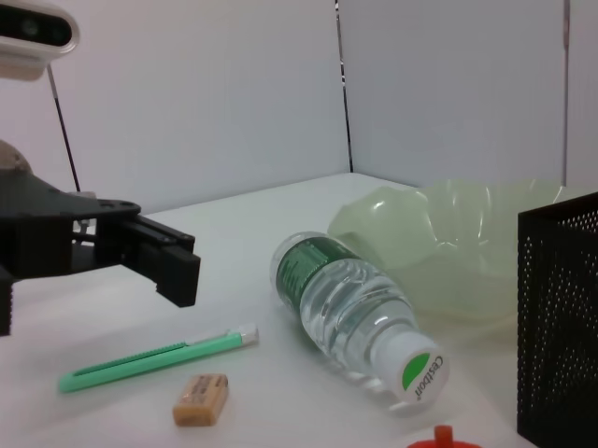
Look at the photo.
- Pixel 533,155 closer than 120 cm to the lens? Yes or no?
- Yes
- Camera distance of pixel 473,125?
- Estimated at 64.1 cm.
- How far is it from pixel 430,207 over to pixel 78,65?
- Close to 46.9 cm.
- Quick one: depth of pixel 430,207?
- I'd say 51.4 cm.
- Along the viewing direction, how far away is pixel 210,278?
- About 52.0 cm.
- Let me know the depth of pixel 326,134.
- I'd estimate 87.4 cm.
